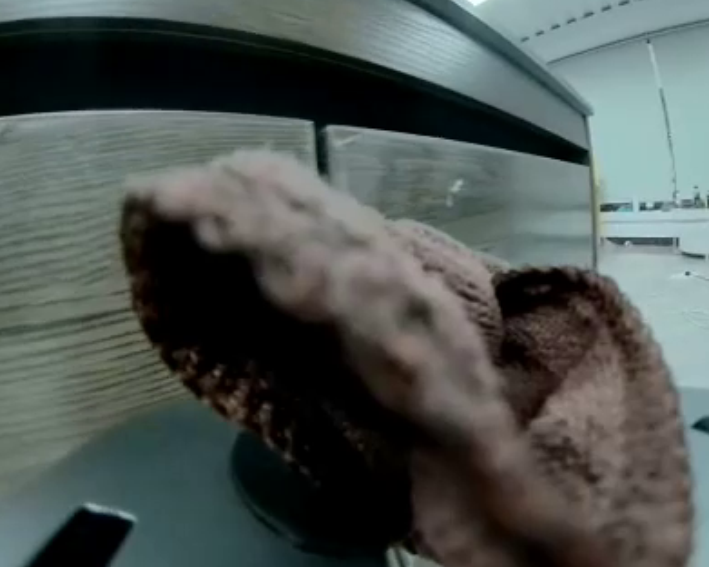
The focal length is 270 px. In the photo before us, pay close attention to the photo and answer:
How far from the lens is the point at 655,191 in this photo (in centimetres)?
182.3

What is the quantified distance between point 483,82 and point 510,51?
0.058 m

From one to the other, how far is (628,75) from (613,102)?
0.406 meters

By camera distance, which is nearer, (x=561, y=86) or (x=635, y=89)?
(x=561, y=86)

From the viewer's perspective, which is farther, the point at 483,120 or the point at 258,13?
the point at 483,120

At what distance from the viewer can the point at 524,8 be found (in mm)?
1690

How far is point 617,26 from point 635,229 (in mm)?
2574

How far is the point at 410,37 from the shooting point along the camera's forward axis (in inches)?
3.62

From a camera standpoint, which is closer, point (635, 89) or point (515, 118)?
point (515, 118)

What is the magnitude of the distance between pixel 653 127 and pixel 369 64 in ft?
12.955

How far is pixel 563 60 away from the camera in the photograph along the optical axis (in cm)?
216.0

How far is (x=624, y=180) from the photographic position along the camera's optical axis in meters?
2.109

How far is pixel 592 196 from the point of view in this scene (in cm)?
26.2

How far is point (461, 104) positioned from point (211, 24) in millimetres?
128

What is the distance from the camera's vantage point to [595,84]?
1951 mm

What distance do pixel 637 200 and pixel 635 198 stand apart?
33 millimetres

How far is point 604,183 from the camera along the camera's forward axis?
234.2 cm

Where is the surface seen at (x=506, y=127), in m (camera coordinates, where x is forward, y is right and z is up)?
(0.156, 0.108, 0.111)

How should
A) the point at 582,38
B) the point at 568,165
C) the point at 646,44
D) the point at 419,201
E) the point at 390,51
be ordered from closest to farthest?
1. the point at 390,51
2. the point at 419,201
3. the point at 568,165
4. the point at 646,44
5. the point at 582,38

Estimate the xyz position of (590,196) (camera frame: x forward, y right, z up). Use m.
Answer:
(0.258, 0.302, 0.100)

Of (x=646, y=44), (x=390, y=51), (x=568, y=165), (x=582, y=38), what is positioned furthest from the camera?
(x=582, y=38)

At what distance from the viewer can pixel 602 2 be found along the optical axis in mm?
1172

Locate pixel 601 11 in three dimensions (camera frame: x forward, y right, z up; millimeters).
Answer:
(1327, 2778, 3114)
